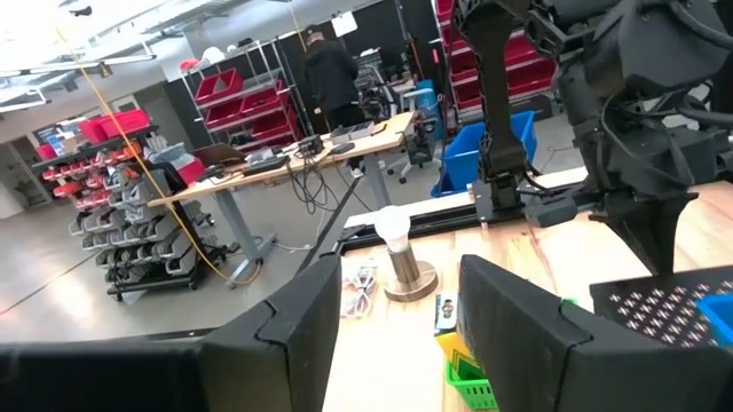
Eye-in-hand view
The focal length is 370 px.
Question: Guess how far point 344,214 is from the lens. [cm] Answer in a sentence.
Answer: Point 344,214 is at a depth of 331.9 cm.

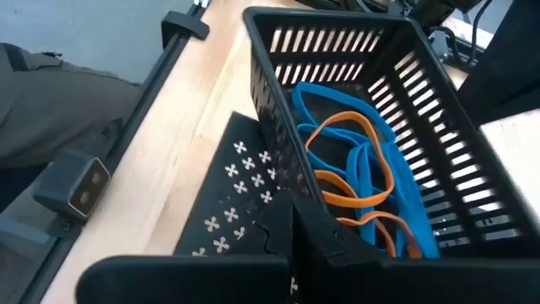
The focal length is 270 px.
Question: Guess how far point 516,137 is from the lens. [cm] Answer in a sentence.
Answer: Point 516,137 is at a depth of 47.9 cm.

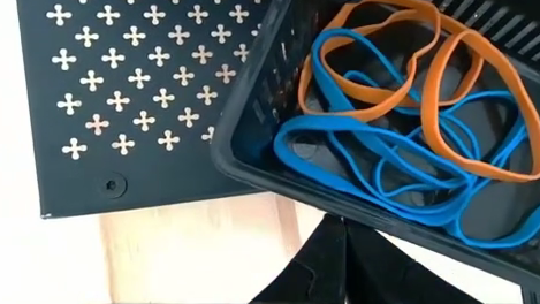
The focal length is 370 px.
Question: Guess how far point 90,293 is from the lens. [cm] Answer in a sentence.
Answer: Point 90,293 is at a depth of 26.1 cm.

